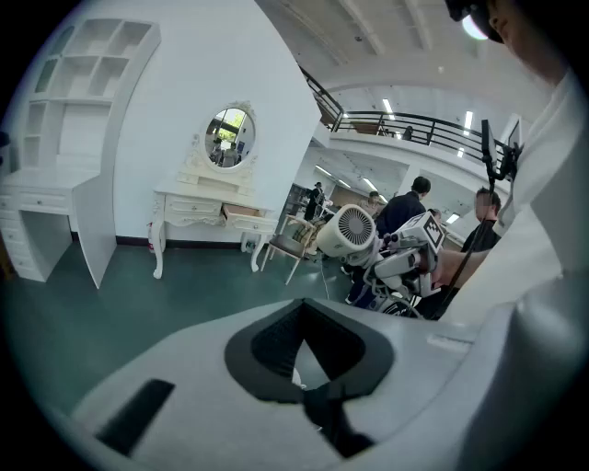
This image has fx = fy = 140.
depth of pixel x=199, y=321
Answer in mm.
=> 777 mm
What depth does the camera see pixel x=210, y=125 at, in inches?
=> 37.1 in
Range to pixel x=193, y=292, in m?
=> 0.950 m
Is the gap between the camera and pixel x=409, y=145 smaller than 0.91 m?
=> No
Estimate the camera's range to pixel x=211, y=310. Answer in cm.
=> 90.3 cm
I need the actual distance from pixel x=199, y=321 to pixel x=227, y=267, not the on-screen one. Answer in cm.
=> 69.2 cm
